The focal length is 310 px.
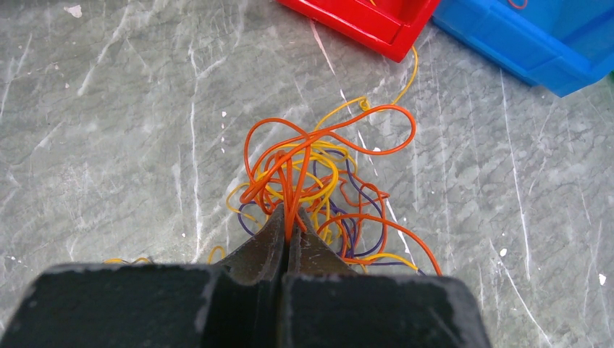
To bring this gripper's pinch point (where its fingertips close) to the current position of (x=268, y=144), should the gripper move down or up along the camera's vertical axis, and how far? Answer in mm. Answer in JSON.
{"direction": "up", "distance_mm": 42}

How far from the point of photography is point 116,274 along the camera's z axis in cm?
3.4

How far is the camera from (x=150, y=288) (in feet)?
0.11

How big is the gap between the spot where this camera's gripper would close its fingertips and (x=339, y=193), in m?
0.10

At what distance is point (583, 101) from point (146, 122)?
429mm

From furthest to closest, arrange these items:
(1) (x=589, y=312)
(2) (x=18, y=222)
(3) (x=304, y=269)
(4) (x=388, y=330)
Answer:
(1) (x=589, y=312) > (2) (x=18, y=222) > (3) (x=304, y=269) > (4) (x=388, y=330)

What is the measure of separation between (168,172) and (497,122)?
29.7 centimetres

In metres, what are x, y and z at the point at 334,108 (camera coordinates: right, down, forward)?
(0.024, -0.057, 0.265)

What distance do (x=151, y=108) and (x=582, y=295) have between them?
15.70 inches

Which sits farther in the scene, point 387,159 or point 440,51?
point 440,51

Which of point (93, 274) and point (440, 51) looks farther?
point (440, 51)

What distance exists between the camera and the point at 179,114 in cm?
23.6

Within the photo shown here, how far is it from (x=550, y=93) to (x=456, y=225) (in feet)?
0.62

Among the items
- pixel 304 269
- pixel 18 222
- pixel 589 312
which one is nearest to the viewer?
pixel 304 269

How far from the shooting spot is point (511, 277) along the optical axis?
0.27 m

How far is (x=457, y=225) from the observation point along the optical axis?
0.872ft

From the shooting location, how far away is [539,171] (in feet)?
0.98

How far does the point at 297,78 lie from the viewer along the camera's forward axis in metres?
0.26

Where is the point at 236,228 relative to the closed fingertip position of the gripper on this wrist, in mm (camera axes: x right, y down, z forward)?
(-45, 21, 78)

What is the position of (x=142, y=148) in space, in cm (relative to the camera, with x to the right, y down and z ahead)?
(-11.8, -2.0, 22.5)

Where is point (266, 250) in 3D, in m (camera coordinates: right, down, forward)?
(-0.012, 0.022, 0.091)

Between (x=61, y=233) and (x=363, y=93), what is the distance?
0.25 metres

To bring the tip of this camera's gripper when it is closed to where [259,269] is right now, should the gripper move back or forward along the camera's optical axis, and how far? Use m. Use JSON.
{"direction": "back", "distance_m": 0.073}

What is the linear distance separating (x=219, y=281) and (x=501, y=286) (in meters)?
0.30

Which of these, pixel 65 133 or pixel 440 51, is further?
pixel 440 51

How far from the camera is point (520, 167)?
0.963 feet

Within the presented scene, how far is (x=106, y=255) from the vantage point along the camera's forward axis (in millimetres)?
205
